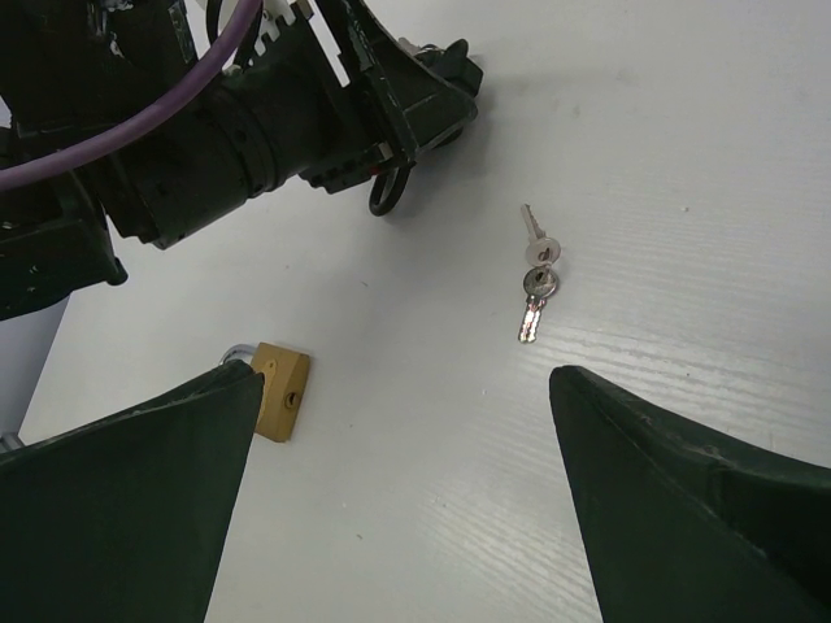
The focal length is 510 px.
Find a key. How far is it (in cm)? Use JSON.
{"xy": [540, 282], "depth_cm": 29.3}
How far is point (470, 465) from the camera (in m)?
0.291
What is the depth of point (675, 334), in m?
0.248
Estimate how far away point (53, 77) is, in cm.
17.9
